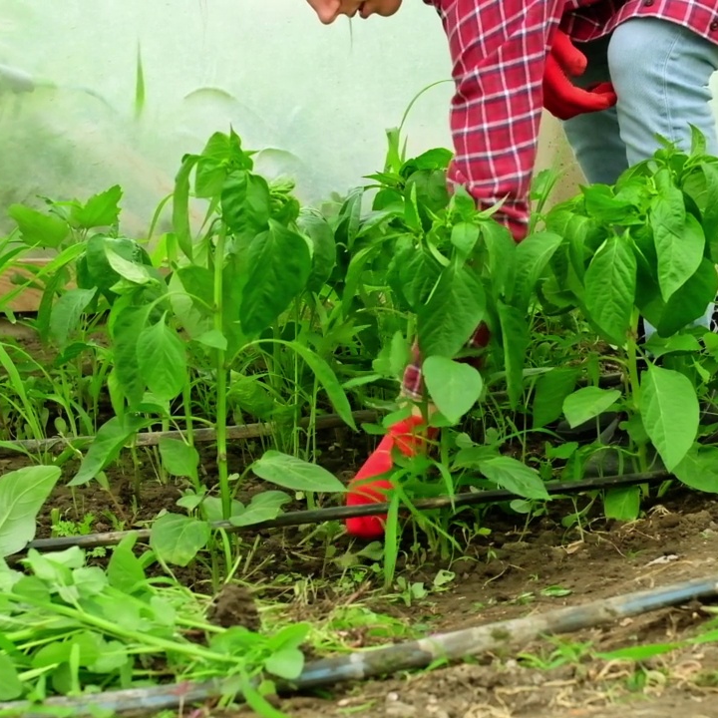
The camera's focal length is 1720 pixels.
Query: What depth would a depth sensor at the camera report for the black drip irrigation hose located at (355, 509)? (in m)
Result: 2.35 metres
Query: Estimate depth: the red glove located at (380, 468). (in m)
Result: 2.47 metres
